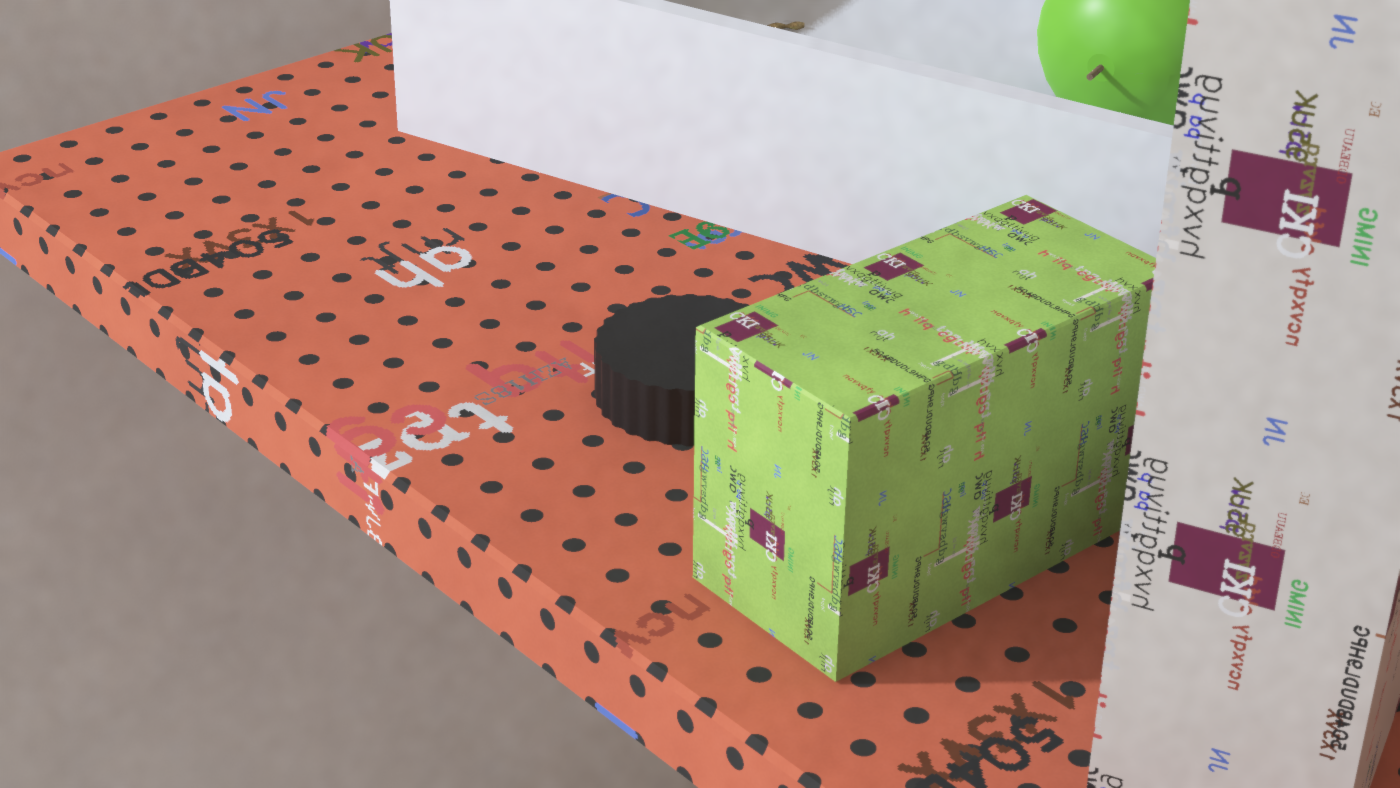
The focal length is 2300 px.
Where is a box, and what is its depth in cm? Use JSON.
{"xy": [917, 430], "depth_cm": 57.0}
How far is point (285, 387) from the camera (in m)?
0.714
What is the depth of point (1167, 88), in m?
0.830
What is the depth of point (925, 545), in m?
0.593
